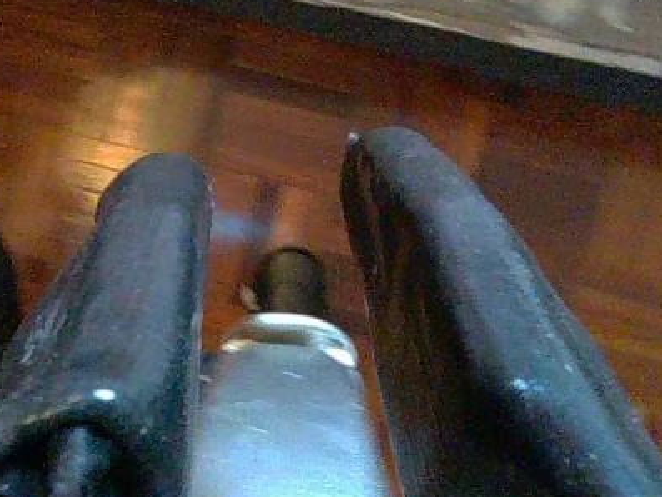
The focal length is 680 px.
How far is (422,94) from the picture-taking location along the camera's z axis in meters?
0.670

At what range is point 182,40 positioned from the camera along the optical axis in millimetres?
635

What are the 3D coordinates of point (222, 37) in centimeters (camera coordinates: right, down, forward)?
(-10.8, -20.8, 63.9)

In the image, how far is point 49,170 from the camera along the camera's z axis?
633mm

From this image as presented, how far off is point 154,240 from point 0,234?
0.648m

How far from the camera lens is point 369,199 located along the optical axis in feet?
0.298

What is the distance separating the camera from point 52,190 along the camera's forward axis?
2.083 feet

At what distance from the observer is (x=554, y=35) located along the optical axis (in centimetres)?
44.9

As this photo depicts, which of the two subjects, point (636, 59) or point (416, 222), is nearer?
point (416, 222)

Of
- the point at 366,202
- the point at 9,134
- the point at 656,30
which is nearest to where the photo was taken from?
the point at 366,202

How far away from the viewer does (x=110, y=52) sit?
62.9cm

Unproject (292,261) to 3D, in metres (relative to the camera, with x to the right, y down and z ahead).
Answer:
(-0.040, 0.012, 0.655)

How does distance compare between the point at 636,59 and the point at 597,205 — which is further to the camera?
the point at 597,205

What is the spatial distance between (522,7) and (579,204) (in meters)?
0.334

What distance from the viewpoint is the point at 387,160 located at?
0.086 m

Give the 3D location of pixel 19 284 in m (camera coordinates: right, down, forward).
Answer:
(-0.313, 0.036, 0.638)

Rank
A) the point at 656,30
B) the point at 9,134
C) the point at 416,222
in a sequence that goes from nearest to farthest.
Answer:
1. the point at 416,222
2. the point at 656,30
3. the point at 9,134

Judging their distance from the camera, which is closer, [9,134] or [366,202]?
[366,202]

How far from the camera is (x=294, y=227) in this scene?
0.667m

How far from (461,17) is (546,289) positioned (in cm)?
41.4

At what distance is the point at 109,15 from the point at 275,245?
28.1cm

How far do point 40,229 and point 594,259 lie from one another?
563 millimetres

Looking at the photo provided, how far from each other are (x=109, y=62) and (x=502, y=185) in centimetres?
41.4
